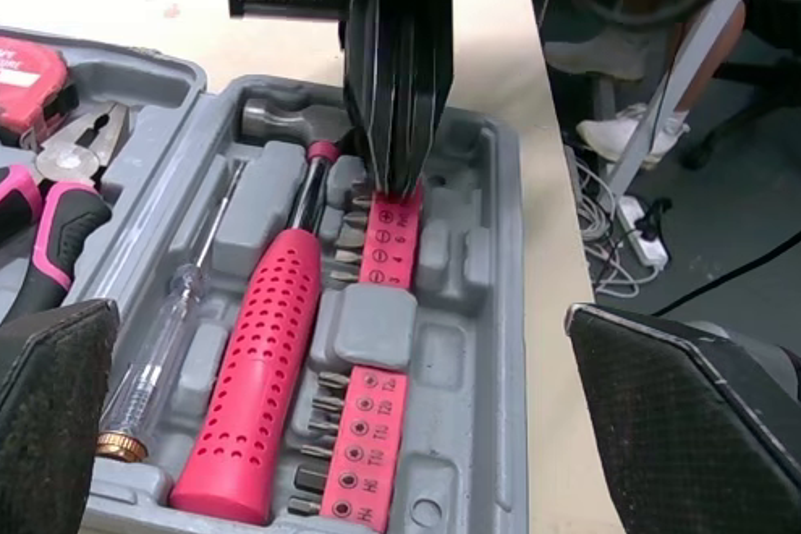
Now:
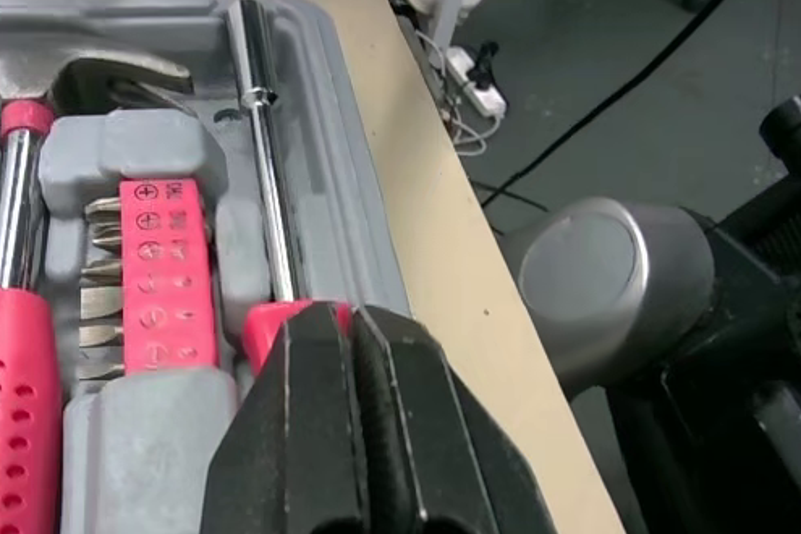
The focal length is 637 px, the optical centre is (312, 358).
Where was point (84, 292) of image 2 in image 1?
[340, 241]
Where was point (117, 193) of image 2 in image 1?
[370, 199]
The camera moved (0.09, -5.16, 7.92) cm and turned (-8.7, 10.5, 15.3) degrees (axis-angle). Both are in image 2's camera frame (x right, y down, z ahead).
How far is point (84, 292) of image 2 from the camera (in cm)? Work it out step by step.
Match in image 1: (340, 241)
Lens distortion: small
With the camera's turn undone = (340, 241) rotated by (8.7, -10.5, -15.3) degrees = (175, 148)
Parallax in y = 148 - 292 = -144 px
Pixels from centre = 148 - 358 = -210 px
Depth = (focal length * move down - pixels from centre * move ahead) / parallax = (637 * (-5.16) - (-210) * 7.92) / (-144) = (-3286.92 - (-1663.2)) / (-144) = -1623.72 / (-144) = 11.3 cm
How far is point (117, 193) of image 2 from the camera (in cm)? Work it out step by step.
Match in image 1: (370, 199)
Lens distortion: small
With the camera's turn undone = (370, 199) rotated by (8.7, -10.5, -15.3) degrees = (194, 96)
Parallax in y = 96 - 193 = -97 px
Pixels from centre = 96 - 358 = -262 px
Depth = (focal length * move down - pixels from centre * move ahead) / parallax = (637 * (-5.16) - (-262) * 7.92) / (-97) = (-3286.92 - (-2075.04)) / (-97) = -1211.88 / (-97) = 12.5 cm
